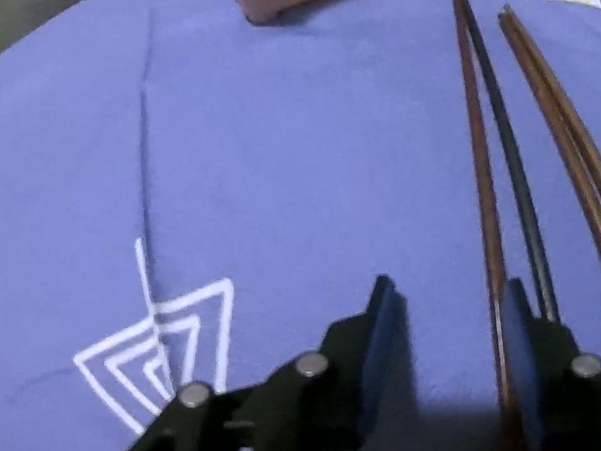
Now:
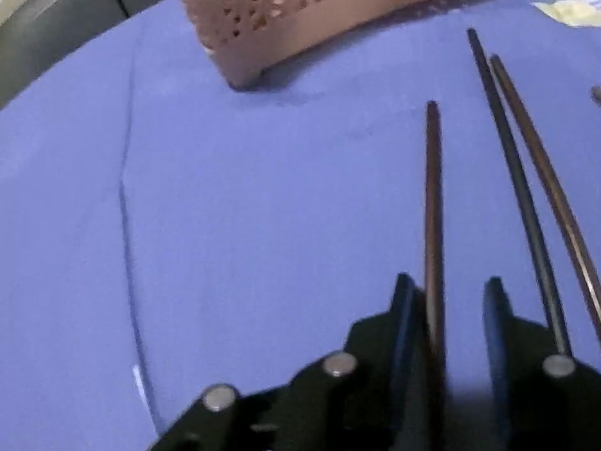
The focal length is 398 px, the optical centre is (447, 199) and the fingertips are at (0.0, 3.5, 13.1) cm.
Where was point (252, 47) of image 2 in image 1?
out of view
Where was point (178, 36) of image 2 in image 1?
out of view
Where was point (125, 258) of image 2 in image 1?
[141, 174]
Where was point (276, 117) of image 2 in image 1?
[290, 47]
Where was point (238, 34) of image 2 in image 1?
out of view
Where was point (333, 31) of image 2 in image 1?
out of view
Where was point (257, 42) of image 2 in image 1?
out of view
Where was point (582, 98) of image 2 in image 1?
[555, 54]
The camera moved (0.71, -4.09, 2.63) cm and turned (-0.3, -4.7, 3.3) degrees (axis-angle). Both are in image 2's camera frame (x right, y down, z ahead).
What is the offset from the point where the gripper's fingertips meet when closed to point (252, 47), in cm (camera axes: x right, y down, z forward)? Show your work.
In image 1: out of view, so can't triangulate
Depth ≈ 16.9 cm
Right of the camera ≈ -9.6 cm
Down from the camera ≈ -7.5 cm
From the fingertips = (right, down, depth) − fingertips = (-9.6, -7.5, 16.9) − (0.0, 3.5, 13.1) = (-9.6, -11.0, 3.8) cm
Would the fingertips close on that exact spot? no
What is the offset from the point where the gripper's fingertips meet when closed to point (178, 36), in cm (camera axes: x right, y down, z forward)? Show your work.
In image 1: out of view, so can't triangulate
Depth ≈ 21.7 cm
Right of the camera ≈ -19.1 cm
Down from the camera ≈ -11.5 cm
From the fingertips = (right, down, depth) − fingertips = (-19.1, -11.5, 21.7) − (0.0, 3.5, 13.1) = (-19.1, -15.0, 8.6) cm
Would the fingertips close on that exact spot? no
